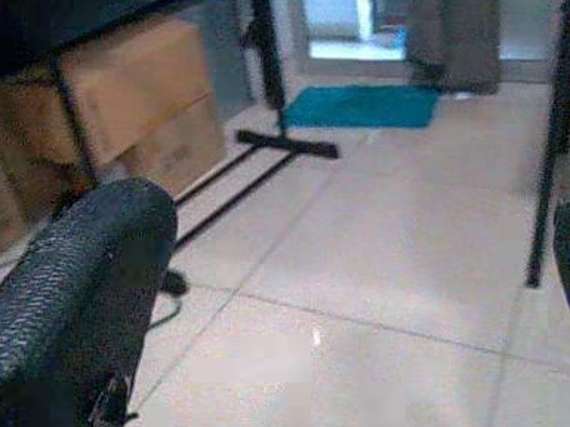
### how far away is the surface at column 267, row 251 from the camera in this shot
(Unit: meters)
1.368 meters

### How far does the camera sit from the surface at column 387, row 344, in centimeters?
109.5 centimeters

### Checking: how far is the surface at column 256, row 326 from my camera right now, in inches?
46.4 inches

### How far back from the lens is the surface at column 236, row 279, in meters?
1.300 meters

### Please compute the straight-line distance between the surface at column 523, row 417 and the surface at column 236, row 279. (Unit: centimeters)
61.8 centimeters

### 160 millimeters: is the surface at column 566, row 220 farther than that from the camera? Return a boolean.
false

